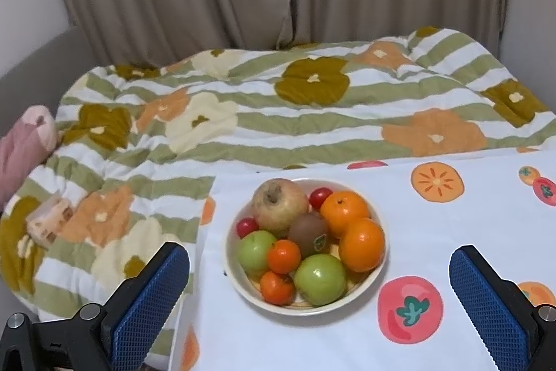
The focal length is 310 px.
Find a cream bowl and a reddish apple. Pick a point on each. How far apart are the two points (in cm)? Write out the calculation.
Cream bowl: at (241, 283), depth ≈ 31.8 cm
Reddish apple: at (280, 202), depth ≈ 35.8 cm
Difference in the image plane ≈ 9.6 cm
Depth difference = 35.8 - 31.8 = 4.0 cm
Total distance = sqrt(difference in the image plane^2 + depth difference^2) = sqrt(9.6^2 + 4.0^2) = 10.4 cm
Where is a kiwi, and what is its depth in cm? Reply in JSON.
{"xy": [307, 231], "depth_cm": 33.0}
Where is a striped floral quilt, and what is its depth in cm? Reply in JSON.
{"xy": [302, 111], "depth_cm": 94.3}
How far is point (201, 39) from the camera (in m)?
1.274
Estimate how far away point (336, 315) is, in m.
0.309
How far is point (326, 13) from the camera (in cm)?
127.9
